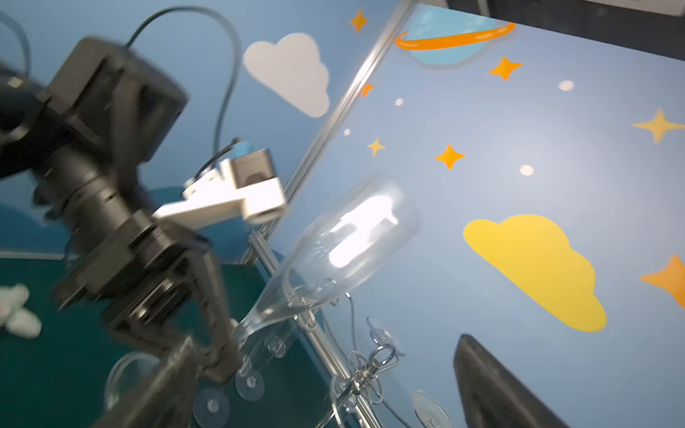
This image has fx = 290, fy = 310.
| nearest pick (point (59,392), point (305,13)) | point (59,392) |
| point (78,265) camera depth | 17.2 centimetres |
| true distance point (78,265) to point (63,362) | 43.3 centimetres |
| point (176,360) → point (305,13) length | 76.7 centimetres |
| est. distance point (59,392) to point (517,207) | 84.3 centimetres |
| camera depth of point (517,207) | 62.4 centimetres |
